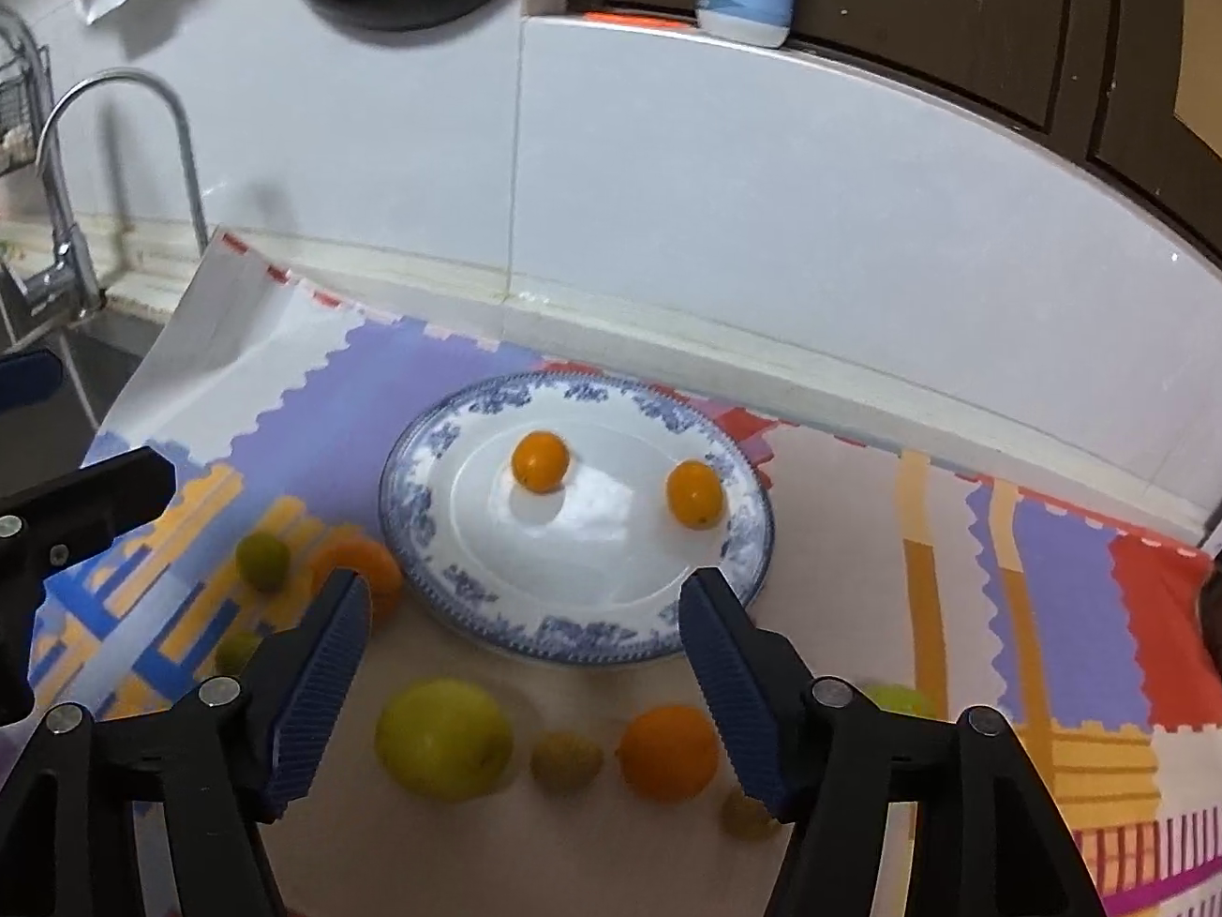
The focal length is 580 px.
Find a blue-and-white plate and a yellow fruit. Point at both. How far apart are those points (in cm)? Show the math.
Blue-and-white plate: pixel (575, 572), depth ≈ 28.4 cm
Yellow fruit: pixel (540, 462), depth ≈ 31.5 cm
Offset in the image plane ≈ 5.6 cm
Depth offset = 31.5 - 28.4 = 3.1 cm
Total distance = √(offset in the image plane² + depth offset²) = √(5.6² + 3.1²) = 6.4 cm
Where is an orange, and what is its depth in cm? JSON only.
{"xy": [669, 745], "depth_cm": 18.6}
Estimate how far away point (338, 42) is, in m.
0.344
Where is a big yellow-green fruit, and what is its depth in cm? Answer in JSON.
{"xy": [446, 742], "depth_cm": 17.5}
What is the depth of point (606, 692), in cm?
23.6
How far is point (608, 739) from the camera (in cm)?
21.8
